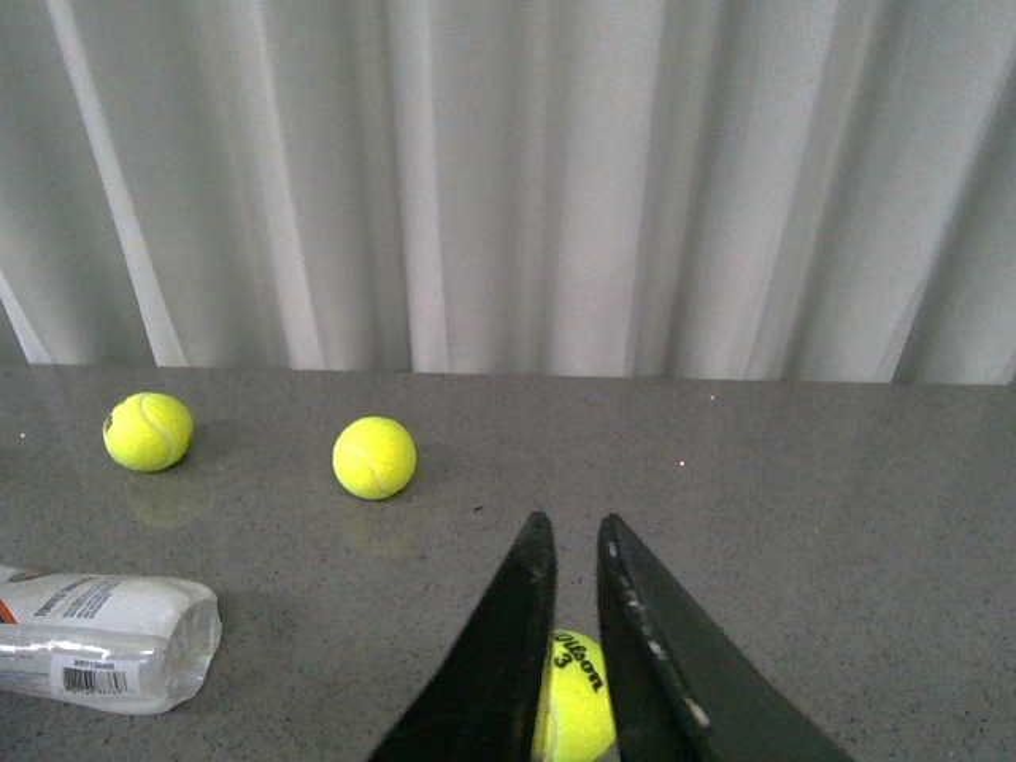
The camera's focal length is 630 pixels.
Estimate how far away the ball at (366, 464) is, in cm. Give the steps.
Real size ≈ 6.5 cm
Opposite edges: (345, 486), (404, 428)
Size in the image = sqrt((404 - 345)^2 + (486 - 428)^2) = 83 px
Distance from the camera = focal length * real size / size in the image = 630 * 6.5 / 83 = 49.3 cm
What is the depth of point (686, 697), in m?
0.063
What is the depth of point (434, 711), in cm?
6.1
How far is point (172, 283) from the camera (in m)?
0.660
